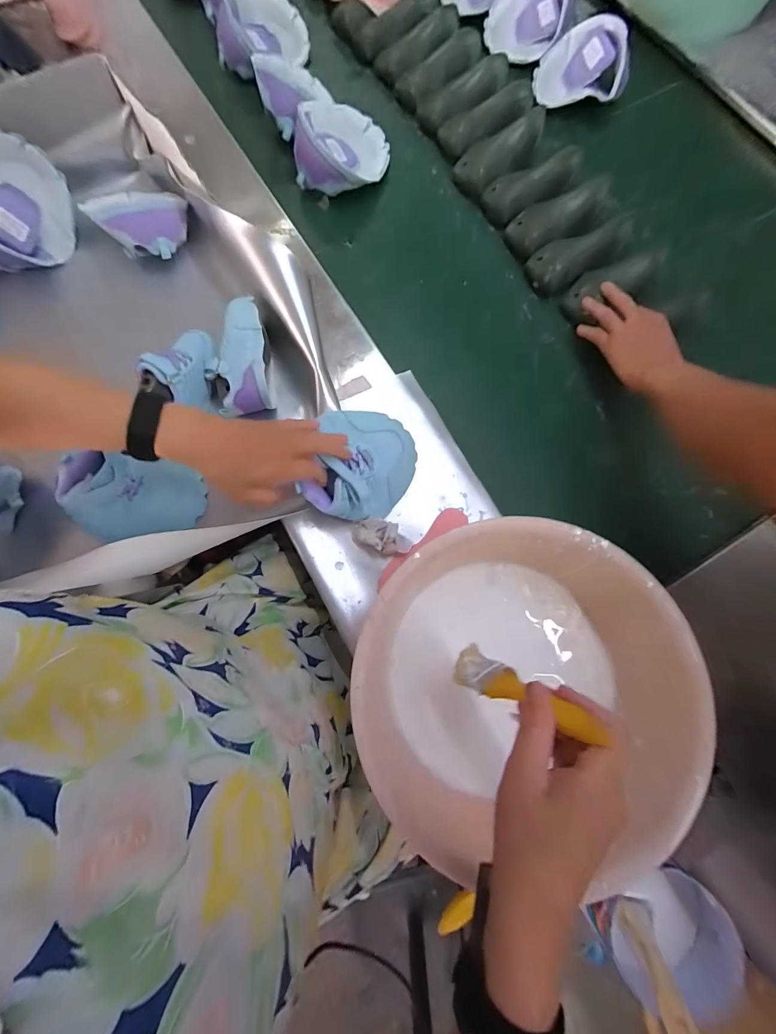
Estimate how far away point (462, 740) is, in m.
0.316
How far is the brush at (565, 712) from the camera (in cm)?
31.1
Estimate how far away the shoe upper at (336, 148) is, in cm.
63.1
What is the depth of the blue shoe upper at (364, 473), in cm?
48.1
